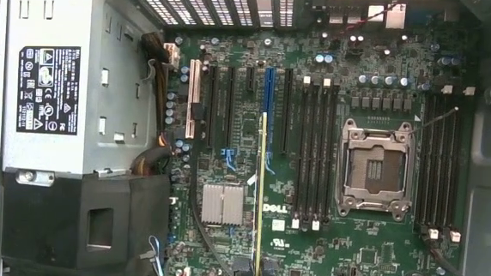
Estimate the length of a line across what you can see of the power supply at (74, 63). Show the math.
Actual size ≈ 12.4 cm
Edge pixels: (9, 61), (148, 66)
Apparent size = √((148 - 9)² + (66 - 61)²) = 139 px
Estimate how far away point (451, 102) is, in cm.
34.0
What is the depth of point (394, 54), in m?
0.349
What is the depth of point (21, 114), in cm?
25.1
